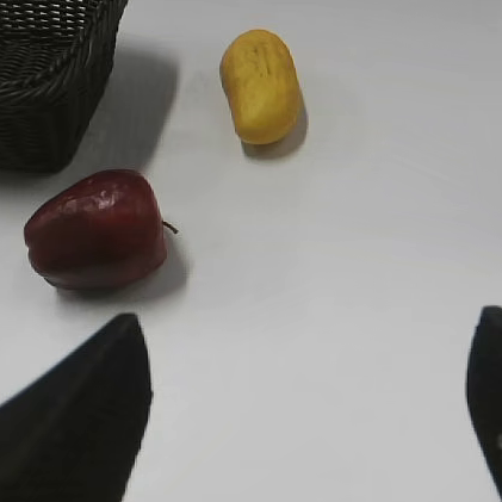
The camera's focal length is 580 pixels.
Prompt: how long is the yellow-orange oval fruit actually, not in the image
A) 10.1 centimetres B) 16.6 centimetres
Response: A) 10.1 centimetres

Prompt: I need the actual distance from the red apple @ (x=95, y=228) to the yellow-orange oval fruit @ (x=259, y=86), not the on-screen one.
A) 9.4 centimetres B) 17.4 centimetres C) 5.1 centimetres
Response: B) 17.4 centimetres

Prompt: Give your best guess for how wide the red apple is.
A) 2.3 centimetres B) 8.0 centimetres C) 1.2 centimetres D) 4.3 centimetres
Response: B) 8.0 centimetres

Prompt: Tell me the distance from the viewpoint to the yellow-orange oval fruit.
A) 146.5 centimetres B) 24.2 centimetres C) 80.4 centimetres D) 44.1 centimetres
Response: D) 44.1 centimetres

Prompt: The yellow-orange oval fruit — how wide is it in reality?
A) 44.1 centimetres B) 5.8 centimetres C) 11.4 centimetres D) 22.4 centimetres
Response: B) 5.8 centimetres

